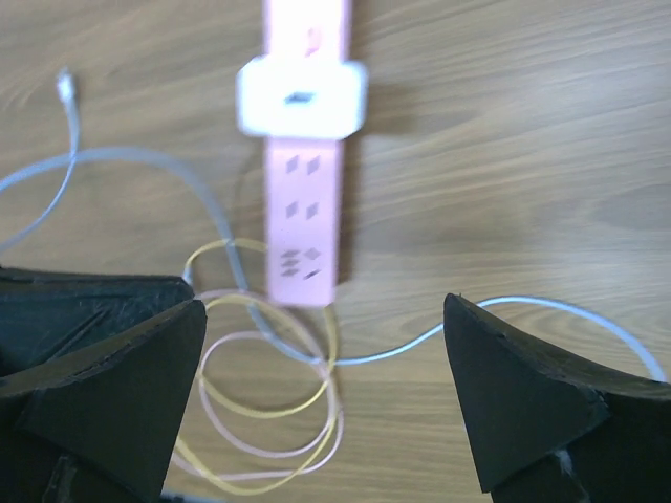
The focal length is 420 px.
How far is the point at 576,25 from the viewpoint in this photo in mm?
216

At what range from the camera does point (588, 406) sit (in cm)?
6.3

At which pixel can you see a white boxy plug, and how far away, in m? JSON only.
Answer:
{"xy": [302, 100], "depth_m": 0.188}

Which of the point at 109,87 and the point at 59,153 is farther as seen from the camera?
the point at 59,153

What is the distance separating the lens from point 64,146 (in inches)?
13.58

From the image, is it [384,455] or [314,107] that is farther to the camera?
[384,455]

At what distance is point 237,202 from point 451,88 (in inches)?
6.54

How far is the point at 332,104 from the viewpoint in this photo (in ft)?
0.61

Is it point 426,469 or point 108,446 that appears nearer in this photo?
point 108,446

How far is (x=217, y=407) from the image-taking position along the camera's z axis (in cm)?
36.8

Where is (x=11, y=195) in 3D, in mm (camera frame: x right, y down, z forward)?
(-303, -55, 380)

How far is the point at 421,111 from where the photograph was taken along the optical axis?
0.823 feet

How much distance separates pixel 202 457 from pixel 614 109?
0.42 metres

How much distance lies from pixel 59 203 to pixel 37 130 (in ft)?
0.21

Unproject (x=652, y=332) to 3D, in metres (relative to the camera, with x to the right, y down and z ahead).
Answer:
(0.186, 0.046, 0.242)

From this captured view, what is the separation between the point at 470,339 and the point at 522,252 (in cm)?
15.7

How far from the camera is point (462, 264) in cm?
26.7

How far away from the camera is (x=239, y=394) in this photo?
1.168 ft
